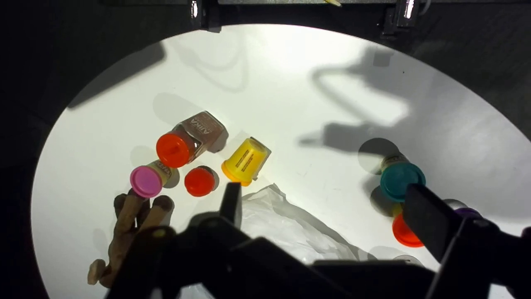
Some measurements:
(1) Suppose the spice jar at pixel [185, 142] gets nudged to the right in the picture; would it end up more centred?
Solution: yes
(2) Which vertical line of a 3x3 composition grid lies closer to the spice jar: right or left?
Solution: left
